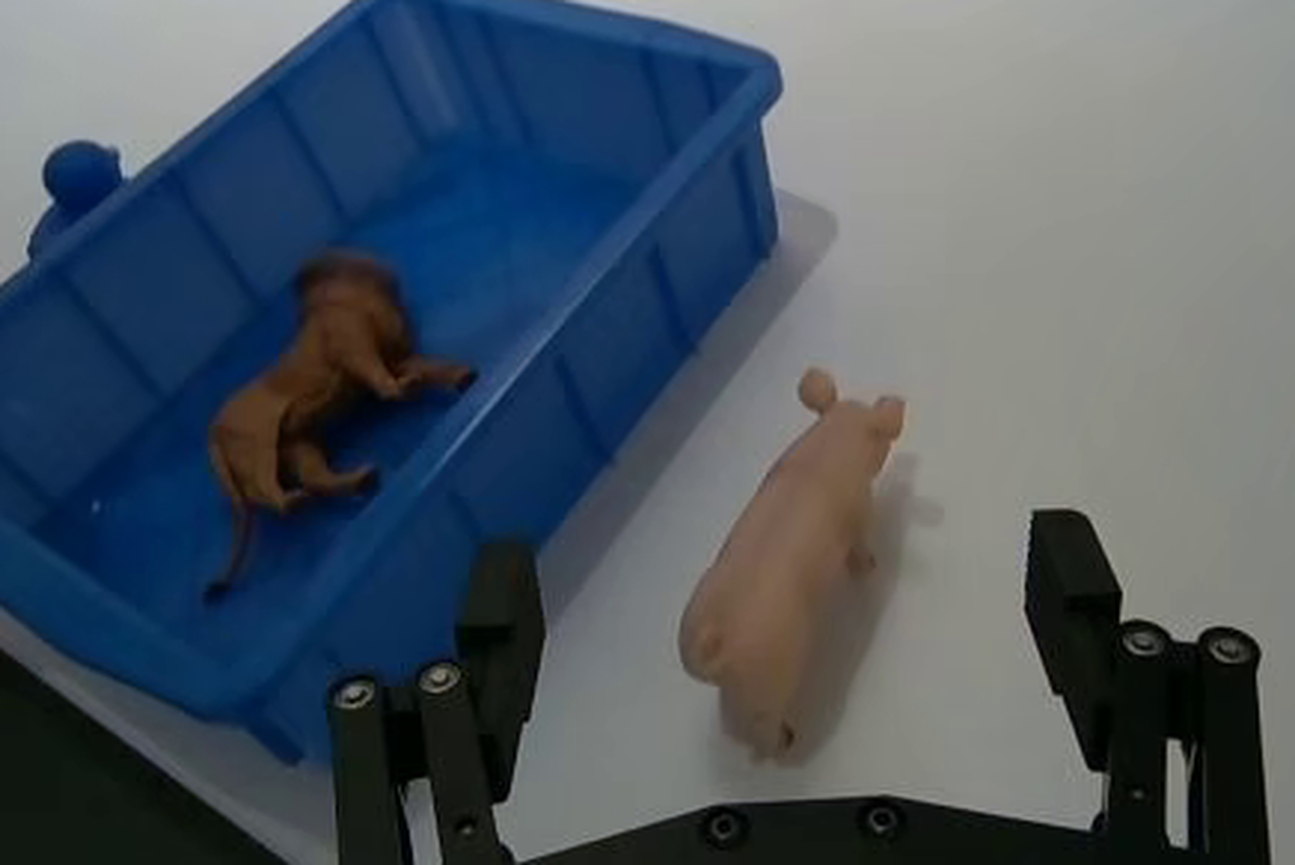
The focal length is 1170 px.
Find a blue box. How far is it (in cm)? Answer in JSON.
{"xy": [553, 162], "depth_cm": 45.8}
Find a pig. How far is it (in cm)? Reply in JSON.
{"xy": [749, 616], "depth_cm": 26.6}
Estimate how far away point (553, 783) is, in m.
0.296
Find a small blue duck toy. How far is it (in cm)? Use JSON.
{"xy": [78, 170], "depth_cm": 44.3}
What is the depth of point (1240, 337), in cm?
35.6
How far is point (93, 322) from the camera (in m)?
0.371
